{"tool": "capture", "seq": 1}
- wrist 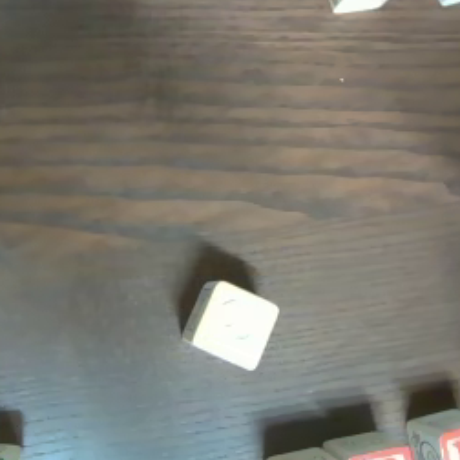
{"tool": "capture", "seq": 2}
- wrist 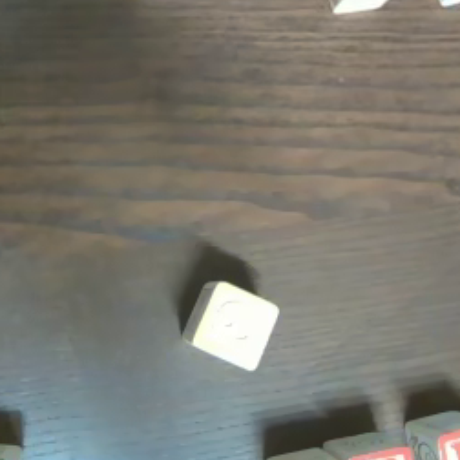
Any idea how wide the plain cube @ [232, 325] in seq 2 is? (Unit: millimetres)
36
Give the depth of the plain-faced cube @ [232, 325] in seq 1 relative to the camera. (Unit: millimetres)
255
